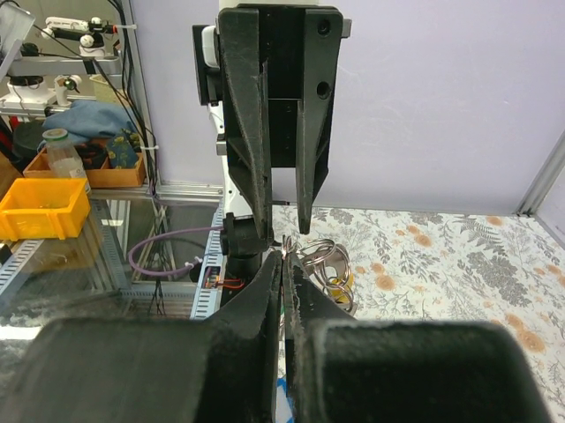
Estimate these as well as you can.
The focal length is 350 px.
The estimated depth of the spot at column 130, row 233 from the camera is 747 mm.
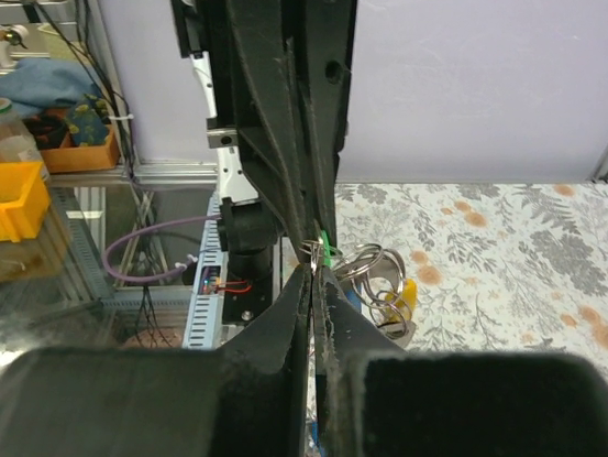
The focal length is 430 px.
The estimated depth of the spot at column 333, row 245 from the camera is 188 mm.
